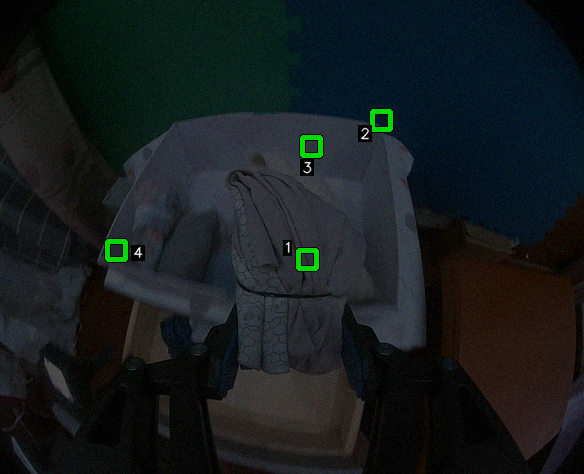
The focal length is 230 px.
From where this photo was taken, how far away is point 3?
Roughly 339 mm.

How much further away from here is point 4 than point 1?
Roughly 120 mm.

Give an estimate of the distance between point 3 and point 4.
Roughly 314 mm.

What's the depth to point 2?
Roughly 438 mm.

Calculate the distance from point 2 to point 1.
Roughly 479 mm.

